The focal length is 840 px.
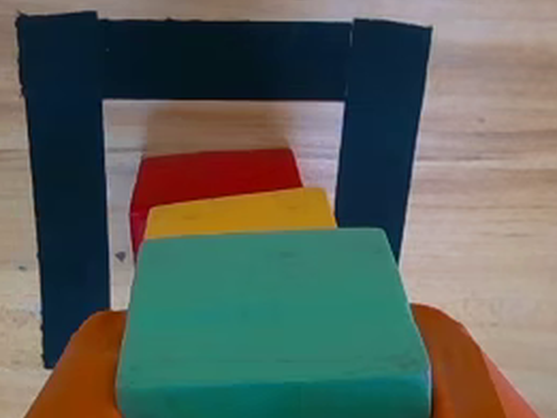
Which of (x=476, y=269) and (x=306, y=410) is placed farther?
(x=476, y=269)

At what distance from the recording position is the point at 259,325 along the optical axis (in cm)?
11.8

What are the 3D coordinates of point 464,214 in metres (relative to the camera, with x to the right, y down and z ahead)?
(0.051, 0.002, 0.237)

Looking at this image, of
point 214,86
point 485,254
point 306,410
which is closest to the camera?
point 306,410

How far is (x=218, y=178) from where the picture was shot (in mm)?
210

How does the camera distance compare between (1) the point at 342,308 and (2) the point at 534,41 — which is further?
(2) the point at 534,41

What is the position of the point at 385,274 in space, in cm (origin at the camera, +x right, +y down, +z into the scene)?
(1.6, 1.0, 12.7)

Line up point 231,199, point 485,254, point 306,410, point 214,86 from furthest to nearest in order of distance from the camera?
point 485,254 → point 214,86 → point 231,199 → point 306,410

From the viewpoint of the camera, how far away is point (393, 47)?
218 millimetres

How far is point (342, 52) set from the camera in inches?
8.57

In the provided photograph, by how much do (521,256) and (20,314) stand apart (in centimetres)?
14.5

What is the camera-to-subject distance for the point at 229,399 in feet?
0.359

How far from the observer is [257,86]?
0.219 meters

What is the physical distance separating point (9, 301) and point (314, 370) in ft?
0.497

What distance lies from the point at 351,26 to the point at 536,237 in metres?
0.080

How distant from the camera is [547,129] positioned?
229 millimetres

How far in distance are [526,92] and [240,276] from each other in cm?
12.6

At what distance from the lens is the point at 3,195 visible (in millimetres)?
225

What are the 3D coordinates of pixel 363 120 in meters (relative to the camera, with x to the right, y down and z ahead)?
(0.022, -0.023, 0.225)

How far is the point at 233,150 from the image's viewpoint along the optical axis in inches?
8.86

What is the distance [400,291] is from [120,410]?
44 millimetres

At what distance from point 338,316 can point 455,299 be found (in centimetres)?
13.5
